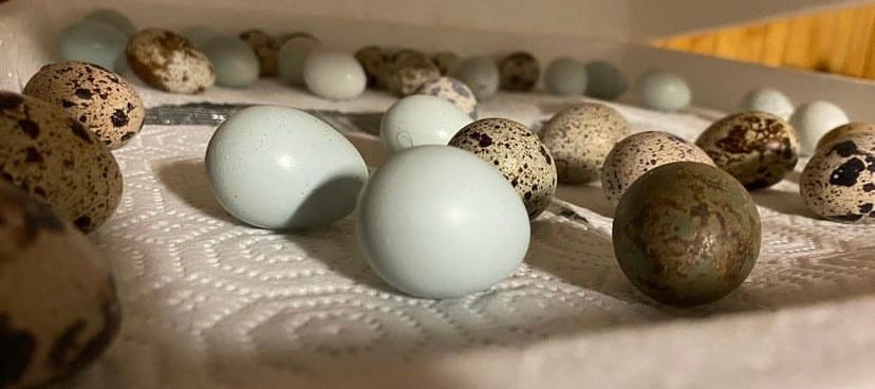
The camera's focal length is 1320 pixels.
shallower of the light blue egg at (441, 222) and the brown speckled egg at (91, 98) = light blue egg
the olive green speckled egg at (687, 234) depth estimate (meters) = 0.238
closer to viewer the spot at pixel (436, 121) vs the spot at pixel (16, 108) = spot at pixel (16, 108)
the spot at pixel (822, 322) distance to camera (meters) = 0.231
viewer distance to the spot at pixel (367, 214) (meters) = 0.239
